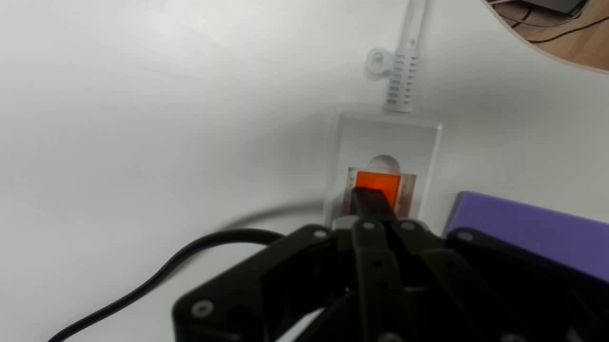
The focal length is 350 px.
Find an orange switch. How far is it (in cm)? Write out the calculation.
Position in the image: (375, 181)
Endpoints: (355, 184), (398, 191)
Size in pixels = sqrt((398 - 355)^2 + (191 - 184)^2) = 44 px
Physical size ≈ 2.1 cm
Distance = focal length * physical size / size in pixels = 350 * 2.1 / 44 = 16.7 cm
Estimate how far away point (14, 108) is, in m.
0.21
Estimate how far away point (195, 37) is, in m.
0.19
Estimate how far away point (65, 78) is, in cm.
19.9
